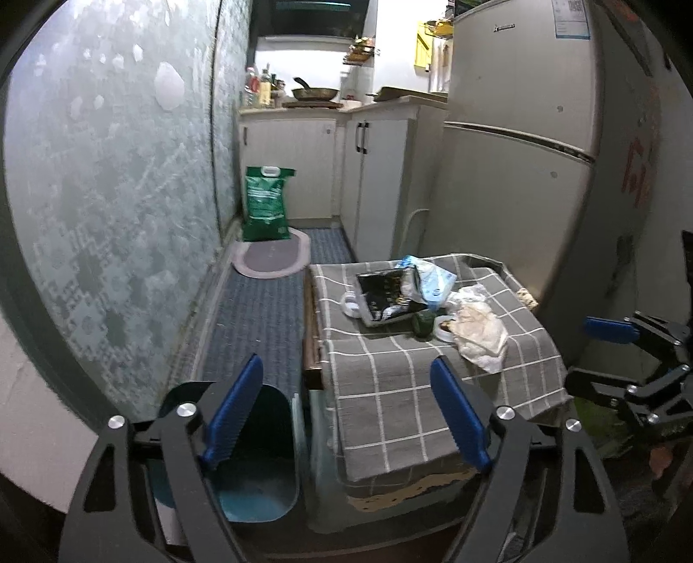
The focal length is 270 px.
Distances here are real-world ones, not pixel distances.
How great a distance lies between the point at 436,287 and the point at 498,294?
0.341ft

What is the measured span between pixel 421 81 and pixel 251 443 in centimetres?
178.7

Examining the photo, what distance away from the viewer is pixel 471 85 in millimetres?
379

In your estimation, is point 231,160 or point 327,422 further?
point 231,160

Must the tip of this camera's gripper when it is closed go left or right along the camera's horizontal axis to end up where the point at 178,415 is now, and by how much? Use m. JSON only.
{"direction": "left", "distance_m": 0.051}

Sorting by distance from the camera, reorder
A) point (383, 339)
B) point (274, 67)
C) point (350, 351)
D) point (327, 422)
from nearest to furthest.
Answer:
point (327, 422), point (350, 351), point (383, 339), point (274, 67)

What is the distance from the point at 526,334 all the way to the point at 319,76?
6.510 ft

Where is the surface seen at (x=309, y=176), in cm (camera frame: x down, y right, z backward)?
(-63.3, -20.0, -142.6)

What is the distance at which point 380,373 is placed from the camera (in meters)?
0.21

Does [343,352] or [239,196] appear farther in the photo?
[239,196]

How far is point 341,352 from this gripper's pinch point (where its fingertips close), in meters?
0.10

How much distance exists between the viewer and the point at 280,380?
71.7cm

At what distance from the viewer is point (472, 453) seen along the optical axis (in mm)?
64

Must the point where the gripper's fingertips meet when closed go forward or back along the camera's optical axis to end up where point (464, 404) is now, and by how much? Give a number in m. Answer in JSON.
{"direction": "back", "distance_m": 0.052}

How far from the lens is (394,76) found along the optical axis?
1.13 m

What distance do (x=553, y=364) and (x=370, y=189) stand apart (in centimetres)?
85.4

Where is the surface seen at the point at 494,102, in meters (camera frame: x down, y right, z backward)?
(-0.329, 0.269, -0.332)

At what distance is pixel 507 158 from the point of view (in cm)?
33.9

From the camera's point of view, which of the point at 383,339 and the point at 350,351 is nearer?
the point at 350,351

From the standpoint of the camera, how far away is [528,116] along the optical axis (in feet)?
0.88

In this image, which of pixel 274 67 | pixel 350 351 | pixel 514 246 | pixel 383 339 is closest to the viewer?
pixel 350 351

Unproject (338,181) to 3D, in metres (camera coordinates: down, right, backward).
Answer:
(-0.619, -0.029, -1.474)

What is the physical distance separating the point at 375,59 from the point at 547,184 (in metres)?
1.37

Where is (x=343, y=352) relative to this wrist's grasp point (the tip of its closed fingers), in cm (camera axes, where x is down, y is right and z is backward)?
(2.1, 0.0, -9.2)

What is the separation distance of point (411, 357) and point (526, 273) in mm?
264

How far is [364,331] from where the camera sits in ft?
0.89

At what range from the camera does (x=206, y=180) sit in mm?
836
